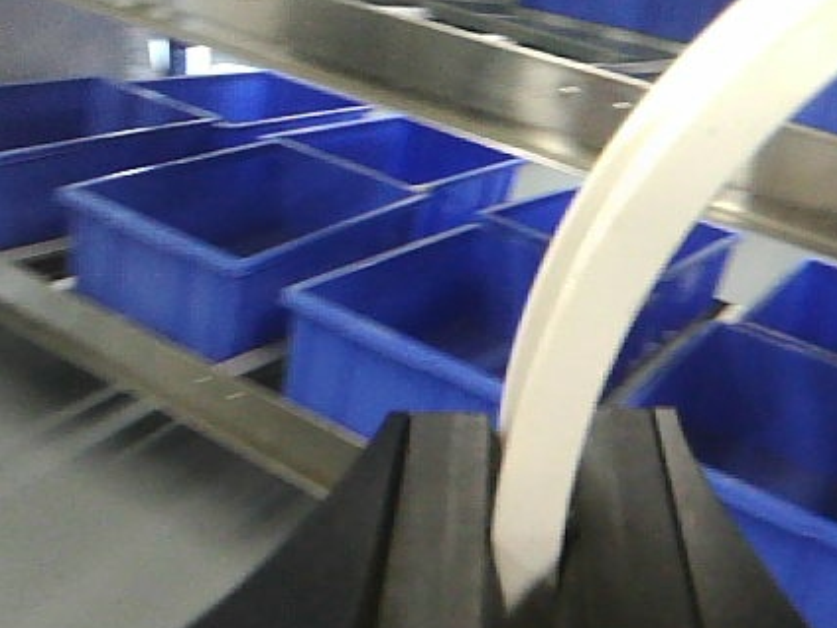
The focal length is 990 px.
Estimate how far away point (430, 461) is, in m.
0.100
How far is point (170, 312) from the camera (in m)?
1.404
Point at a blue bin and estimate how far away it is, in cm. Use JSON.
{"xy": [190, 247], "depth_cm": 132.8}
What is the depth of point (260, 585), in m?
0.078
